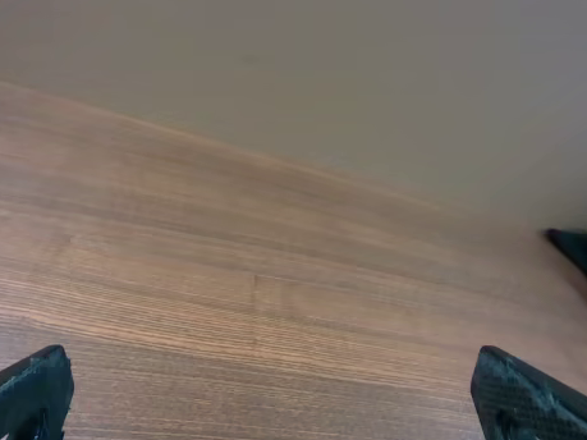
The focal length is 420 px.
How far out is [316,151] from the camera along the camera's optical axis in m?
0.643

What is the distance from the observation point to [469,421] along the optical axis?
340 millimetres

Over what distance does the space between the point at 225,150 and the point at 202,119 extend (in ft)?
0.181

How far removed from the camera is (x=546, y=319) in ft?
1.734

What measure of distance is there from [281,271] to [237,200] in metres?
0.125

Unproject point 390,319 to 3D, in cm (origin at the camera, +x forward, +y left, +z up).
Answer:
(41.2, -9.5, -9.7)

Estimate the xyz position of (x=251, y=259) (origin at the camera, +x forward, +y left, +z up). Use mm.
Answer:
(411, 42, -39)

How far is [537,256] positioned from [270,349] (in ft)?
1.809

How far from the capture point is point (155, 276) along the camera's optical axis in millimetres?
344

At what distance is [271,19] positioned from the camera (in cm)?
52.7

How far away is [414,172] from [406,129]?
7.8 cm

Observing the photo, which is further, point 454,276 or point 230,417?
point 454,276

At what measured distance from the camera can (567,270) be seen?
0.686 metres

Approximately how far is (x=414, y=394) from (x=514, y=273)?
34.6cm

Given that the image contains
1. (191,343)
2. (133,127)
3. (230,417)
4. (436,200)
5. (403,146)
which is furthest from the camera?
(436,200)

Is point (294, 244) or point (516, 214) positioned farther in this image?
point (516, 214)

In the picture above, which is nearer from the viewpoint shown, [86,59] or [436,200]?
[86,59]

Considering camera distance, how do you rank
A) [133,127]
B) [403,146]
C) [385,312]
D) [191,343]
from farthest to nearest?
[403,146] > [133,127] > [385,312] > [191,343]

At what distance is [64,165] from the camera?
42.5cm

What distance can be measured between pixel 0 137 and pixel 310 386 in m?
0.403

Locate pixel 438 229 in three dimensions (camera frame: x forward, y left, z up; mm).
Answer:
(633, -216, -14)

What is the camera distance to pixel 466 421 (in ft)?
1.111

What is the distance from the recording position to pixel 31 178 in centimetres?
38.9
